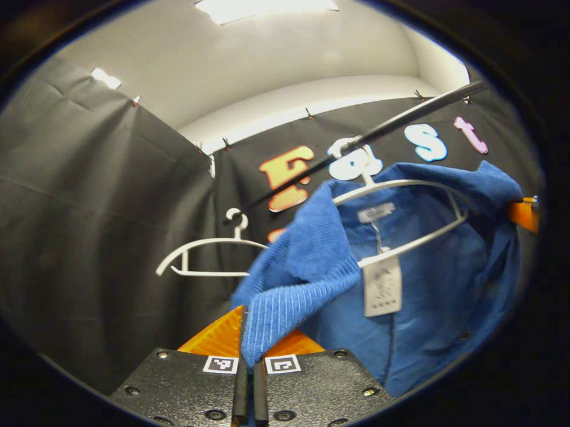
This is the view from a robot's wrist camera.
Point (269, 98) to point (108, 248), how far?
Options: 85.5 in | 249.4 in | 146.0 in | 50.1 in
85.5 in
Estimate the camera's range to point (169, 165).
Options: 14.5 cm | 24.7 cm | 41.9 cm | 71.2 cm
71.2 cm
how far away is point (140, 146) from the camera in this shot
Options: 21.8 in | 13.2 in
21.8 in
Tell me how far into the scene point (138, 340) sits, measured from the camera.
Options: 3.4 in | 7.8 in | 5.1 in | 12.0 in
12.0 in
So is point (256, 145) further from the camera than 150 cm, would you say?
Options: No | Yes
No
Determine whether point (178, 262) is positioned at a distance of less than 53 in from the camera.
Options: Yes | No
Yes
